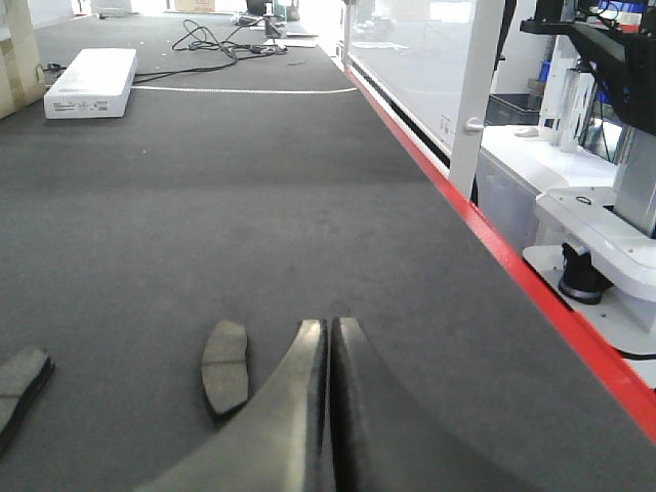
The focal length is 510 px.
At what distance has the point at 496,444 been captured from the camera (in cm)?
34.8

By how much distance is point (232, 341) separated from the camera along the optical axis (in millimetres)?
408

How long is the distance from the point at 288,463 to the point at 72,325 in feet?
1.439

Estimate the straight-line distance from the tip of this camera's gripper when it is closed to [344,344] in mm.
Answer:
18

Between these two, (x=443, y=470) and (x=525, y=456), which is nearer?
(x=443, y=470)

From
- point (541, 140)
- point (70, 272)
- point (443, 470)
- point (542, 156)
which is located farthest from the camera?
point (541, 140)

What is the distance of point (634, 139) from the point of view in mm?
1225

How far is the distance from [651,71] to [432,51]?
0.528m

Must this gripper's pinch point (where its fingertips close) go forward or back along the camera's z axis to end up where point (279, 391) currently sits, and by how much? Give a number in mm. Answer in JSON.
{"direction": "back", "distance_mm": 35}

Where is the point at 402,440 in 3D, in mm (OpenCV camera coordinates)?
(10, 29, 70)

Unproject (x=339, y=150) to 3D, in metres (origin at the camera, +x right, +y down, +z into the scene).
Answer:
(0.024, -0.144, 0.908)

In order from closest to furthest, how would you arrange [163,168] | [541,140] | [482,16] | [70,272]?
1. [70,272]
2. [482,16]
3. [163,168]
4. [541,140]

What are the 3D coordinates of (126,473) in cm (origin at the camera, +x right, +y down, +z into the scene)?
(-12.4, 15.1, 31.8)

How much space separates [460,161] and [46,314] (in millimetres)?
588

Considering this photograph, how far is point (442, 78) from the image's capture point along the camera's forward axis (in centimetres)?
87.0

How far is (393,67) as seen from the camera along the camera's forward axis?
4.006 ft

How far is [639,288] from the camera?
1121mm

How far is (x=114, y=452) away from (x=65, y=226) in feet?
1.169

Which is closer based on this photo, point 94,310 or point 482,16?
point 94,310

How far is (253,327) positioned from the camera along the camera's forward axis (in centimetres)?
44.7

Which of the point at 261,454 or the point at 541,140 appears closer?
the point at 261,454

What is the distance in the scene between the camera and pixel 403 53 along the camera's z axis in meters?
1.126

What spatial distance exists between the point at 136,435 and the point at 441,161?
2.190 ft

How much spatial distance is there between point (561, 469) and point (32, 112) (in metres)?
1.097

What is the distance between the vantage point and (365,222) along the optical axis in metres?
0.646

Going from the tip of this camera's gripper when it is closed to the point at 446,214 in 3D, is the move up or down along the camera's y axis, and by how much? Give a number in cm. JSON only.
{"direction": "up", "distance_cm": 5.1}

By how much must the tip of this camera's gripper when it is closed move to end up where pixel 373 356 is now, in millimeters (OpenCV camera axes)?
(9, -6, -25)
